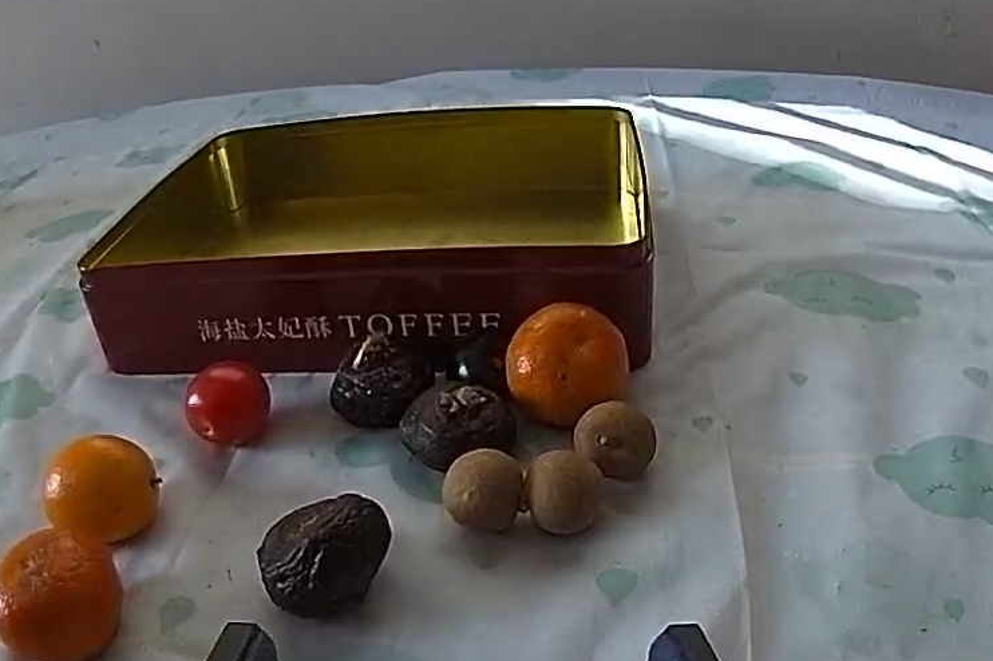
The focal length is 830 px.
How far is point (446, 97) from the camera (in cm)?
61.1
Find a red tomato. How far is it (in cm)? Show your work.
Position in the image: (232, 399)
Edges: (227, 361), (227, 446)
Apparent span = 446 - 361 = 85 px
True span ~ 3.0 cm
Depth = focal length * true span / apparent span = 830 * 3.0 / 85 = 29.3 cm
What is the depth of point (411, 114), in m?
0.430
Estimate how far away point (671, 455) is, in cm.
26.3
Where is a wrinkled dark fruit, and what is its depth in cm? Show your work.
Position in the image: (320, 557)
Edges: (261, 576), (389, 540)
Apparent span = sqrt((389 - 261)**2 + (576 - 540)**2) = 133 px
True span ~ 3.6 cm
Depth = focal length * true span / apparent span = 830 * 3.6 / 133 = 22.5 cm
